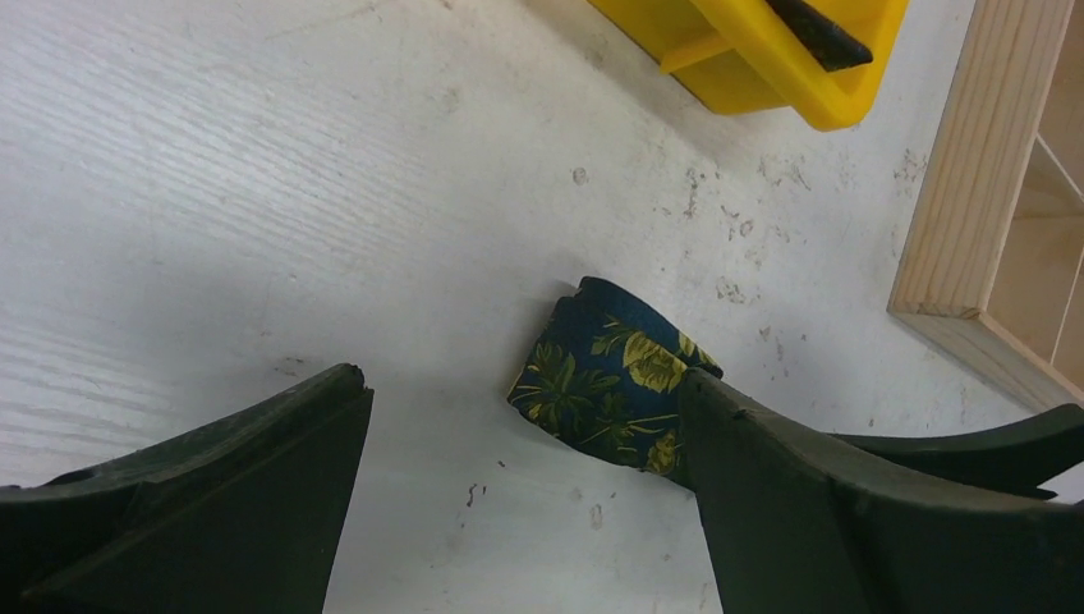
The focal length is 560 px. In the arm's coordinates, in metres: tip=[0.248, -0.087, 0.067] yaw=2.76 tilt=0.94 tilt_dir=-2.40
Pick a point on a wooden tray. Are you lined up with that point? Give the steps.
Wooden tray: pixel (987, 293)
Where the gripper would land if lowered straight down: (442, 351)
Error right in the image ≈ 0.293 m
Error up in the image ≈ 0.019 m
Image right, in the arm's axes = (cos(yaw), sin(yaw)) = (cos(2.76), sin(2.76)) = (-0.928, 0.372)
Image up, in the arm's axes = (-sin(yaw), cos(yaw)) = (-0.372, -0.928)
Move = error right × image right + error up × image up = 0.293 × (-0.928, 0.372) + 0.019 × (-0.372, -0.928) = (-0.279, 0.091) m
New position = tip + move = (0.248, -0.087) + (-0.279, 0.091) = (-0.031, 0.004) m
Distance to move = √((-0.279)² + 0.091²) = 0.293 m
Lined up (within 0.02 m)? 0.293 ≥ 0.02, so no
